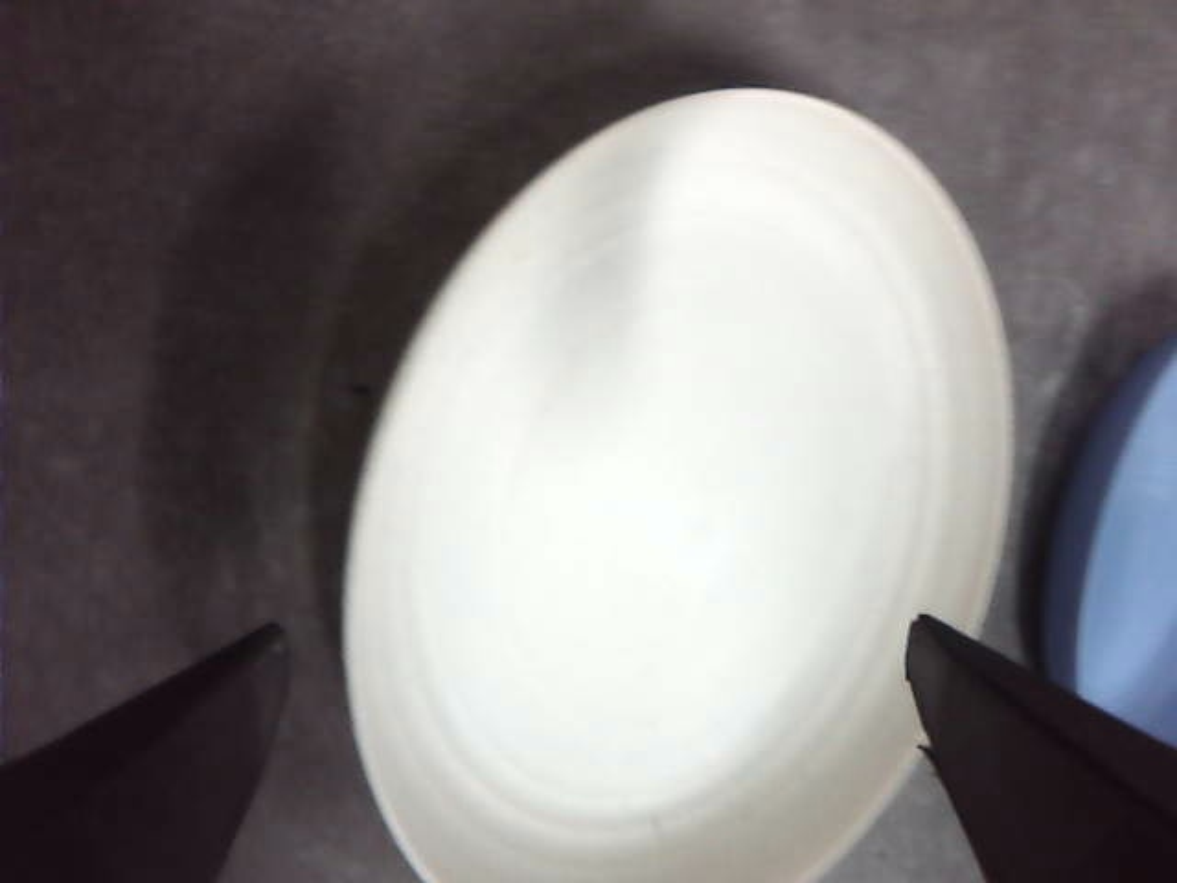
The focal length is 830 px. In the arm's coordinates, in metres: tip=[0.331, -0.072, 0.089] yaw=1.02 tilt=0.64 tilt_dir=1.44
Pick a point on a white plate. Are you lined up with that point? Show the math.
White plate: pixel (681, 499)
Where the gripper would land if lowered straight down: (433, 555)
Error right in the picture ≈ 0.070 m
Error up in the picture ≈ 0.004 m
Picture right, in the arm's axes = (cos(yaw), sin(yaw)) = (cos(1.02), sin(1.02)) = (0.523, 0.852)
Picture up, in the arm's axes = (-sin(yaw), cos(yaw)) = (-0.852, 0.523)
Move = error right × picture right + error up × picture up = 0.070 × (0.523, 0.852) + 0.004 × (-0.852, 0.523) = (0.033, 0.062) m
Goal = tip + move = (0.331, -0.072) + (0.033, 0.062) = (0.364, -0.010) m
Length of the move = √(0.033² + 0.062²) = 0.070 m
Lined up (within 0.02 m)? 0.070 ≥ 0.02, so no
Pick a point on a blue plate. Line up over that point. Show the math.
Blue plate: pixel (1130, 536)
Where the gripper would land if lowered straight down: (433, 555)
Error right in the picture ≈ 0.313 m
Error up in the picture ≈ -0.038 m, ignoring height (the point only appears above the landing spot because of the viewpoint)
Picture right, in the arm's axes = (cos(yaw), sin(yaw)) = (cos(1.02), sin(1.02)) = (0.523, 0.852)
Picture up, in the arm's axes = (-sin(yaw), cos(yaw)) = (-0.852, 0.523)
Move = error right × picture right + error up × picture up = 0.313 × (0.523, 0.852) + (-0.038) × (-0.852, 0.523) = (0.196, 0.247) m
Goal = tip + move = (0.331, -0.072) + (0.196, 0.247) = (0.527, 0.175) m
Length of the move = √(0.196² + 0.247²) = 0.315 m
Already lined up (within 0.02 m)? 0.315 ≥ 0.02, so no
